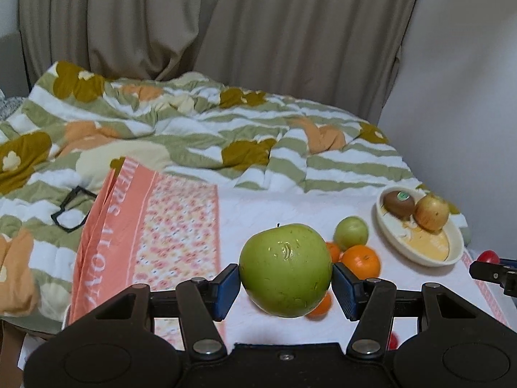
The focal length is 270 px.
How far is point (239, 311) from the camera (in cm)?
28.9
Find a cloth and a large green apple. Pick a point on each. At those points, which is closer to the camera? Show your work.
Cloth: at (303, 27), depth ≈ 116.0 cm
Large green apple: at (285, 269), depth ≈ 12.9 cm
Compare the depths: 12.9 < 116.0
Closer to the camera: large green apple
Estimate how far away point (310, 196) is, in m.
0.489
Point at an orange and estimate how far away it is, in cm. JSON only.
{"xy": [359, 258], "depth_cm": 33.9}
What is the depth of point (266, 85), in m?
1.406
